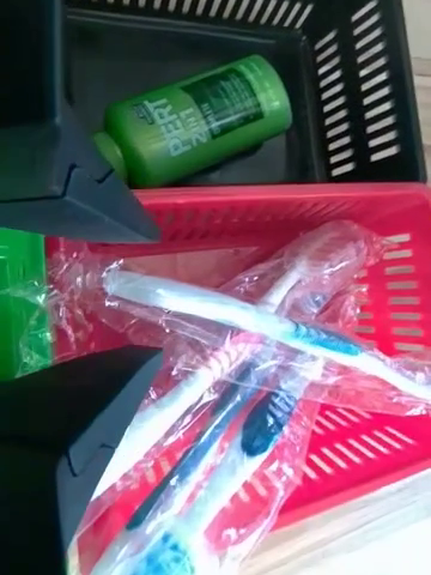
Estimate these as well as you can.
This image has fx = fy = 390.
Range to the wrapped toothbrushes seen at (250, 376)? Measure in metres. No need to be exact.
0.13

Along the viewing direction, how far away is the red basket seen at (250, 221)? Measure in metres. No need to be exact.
0.16

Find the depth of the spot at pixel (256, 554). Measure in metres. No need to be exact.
0.19

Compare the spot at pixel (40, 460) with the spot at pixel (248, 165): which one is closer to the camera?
spot at pixel (40, 460)

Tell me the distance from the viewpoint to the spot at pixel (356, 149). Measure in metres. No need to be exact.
0.19

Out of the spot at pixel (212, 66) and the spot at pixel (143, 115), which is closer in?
spot at pixel (143, 115)

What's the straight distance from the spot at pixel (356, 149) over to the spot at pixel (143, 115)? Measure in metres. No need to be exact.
0.10

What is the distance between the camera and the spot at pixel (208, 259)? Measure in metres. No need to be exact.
0.18

